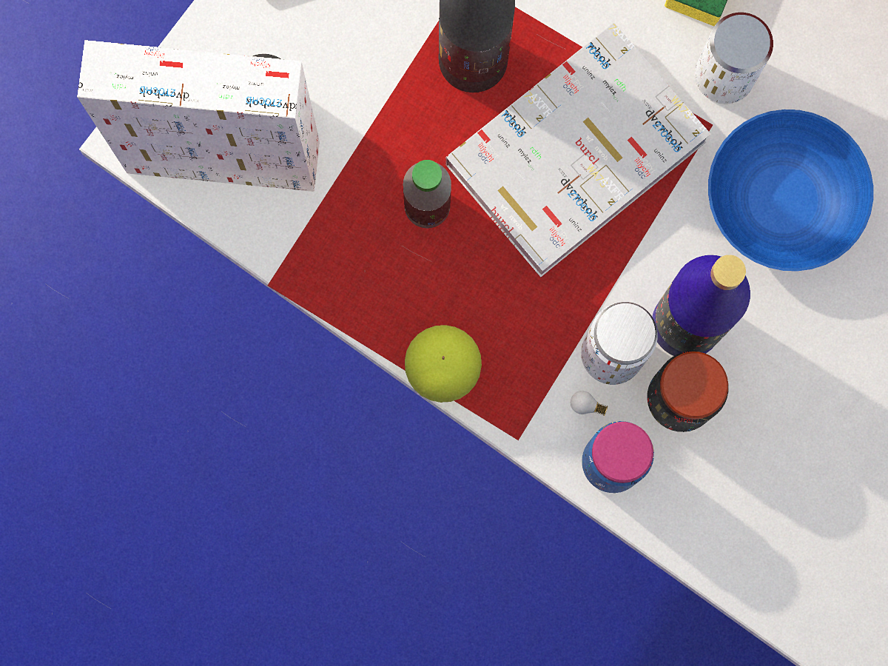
<question>Not the pixel distance, the real one: how far is the bottle seen at (702,304) from the spot at pixel (167,230)? No need to be exact. Reply in plain English.</question>
<answer>Around 1.3 meters, point to point.</answer>
<question>how far is the box seen at (202,115) from the jar seen at (619,342) in real life
No need to be exact. Reply in plain English.</question>
<answer>That's roughly 0.5 meters.</answer>
<question>Work out whether the box seen at (202,115) or the spot at pixel (121,575) is the more distant one. Reply in plain English.</question>
<answer>That would be the spot at pixel (121,575).</answer>
